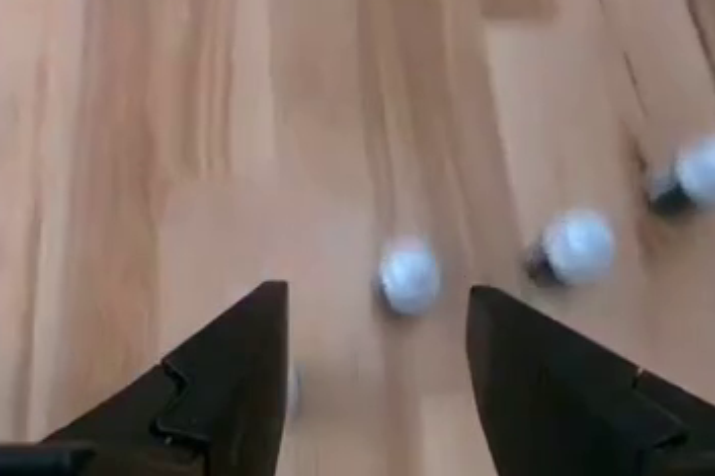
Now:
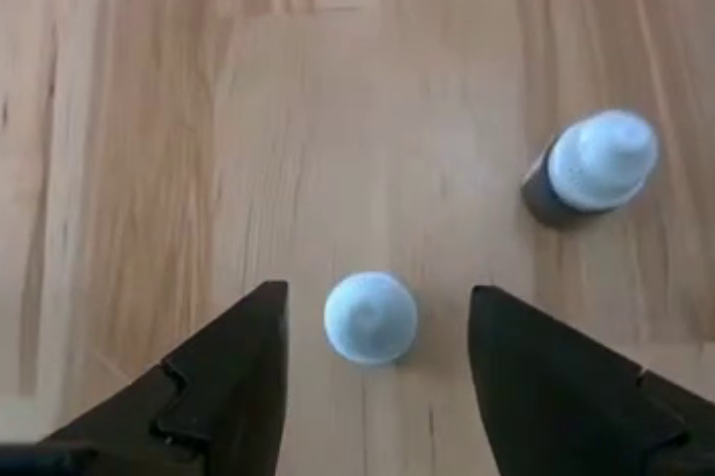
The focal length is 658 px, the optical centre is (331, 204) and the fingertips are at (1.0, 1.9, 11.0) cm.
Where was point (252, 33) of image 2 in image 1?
[185, 191]
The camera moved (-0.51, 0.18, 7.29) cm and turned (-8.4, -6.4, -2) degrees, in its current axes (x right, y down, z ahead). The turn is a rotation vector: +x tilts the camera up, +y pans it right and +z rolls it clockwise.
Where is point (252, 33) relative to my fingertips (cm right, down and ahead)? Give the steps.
In image 1: (185, 191)
Lens distortion: small
Corrected for the turn = (185, 191) rotated by (8.4, 6.4, 2) degrees = (261, 91)
Disparity in y = 91 - 33 = 58 px
Pixels from centre = 91 - 204 = -113 px
Depth = (focal length × move down - pixels from centre × move ahead) / disparity = (658 × 0.18 - (-113) × 7.29) / 58 = (118.44 - (-823.77)) / 58 = 942.21 / 58 = 16.2 cm
Right of the camera = (x - centre x) × depth / focal length = (252 - 331) × 16.2 / 658 = -1.9 cm
Down from the camera = (y - centre y) × depth / focal length = (33 - 204) × 16.2 / 658 = -4.2 cm
Offset = (right, down, depth) - fingertips = (-1.9, -4.2, 16.2) - (1.0, 1.9, 11.0) = (-2.9, -6.1, 5.2) cm
Is that point where the fingertips would close? no
